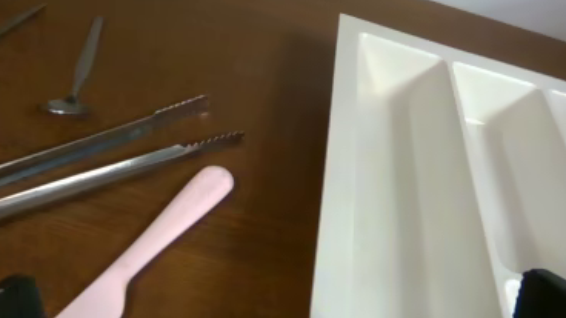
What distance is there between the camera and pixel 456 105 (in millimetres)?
343

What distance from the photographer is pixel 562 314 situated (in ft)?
0.271

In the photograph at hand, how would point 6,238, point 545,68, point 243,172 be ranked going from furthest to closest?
1. point 545,68
2. point 243,172
3. point 6,238

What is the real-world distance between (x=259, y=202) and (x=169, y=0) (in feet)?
0.767

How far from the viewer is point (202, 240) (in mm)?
280

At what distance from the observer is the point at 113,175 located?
0.292 meters

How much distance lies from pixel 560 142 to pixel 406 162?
108 millimetres

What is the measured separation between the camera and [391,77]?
406 mm

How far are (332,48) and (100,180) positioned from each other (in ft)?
0.827

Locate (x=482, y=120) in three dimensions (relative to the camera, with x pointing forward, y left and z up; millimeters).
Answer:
(424, -170, 33)

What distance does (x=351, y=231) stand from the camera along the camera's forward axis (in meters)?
0.236

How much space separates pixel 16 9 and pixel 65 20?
0.037 m

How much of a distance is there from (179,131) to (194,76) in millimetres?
63

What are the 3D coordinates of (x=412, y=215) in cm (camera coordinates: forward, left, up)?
(33.3, -8.6, -3.7)

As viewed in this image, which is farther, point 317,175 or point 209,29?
point 209,29

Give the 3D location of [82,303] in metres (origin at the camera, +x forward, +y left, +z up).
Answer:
(0.233, 0.092, -0.066)

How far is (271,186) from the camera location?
1.052ft

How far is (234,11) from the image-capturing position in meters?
0.459

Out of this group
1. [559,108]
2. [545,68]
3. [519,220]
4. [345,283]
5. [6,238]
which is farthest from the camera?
[545,68]

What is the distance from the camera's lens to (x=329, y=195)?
0.249 metres

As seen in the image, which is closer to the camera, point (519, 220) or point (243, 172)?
point (243, 172)

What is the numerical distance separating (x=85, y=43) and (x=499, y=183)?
13.02 inches
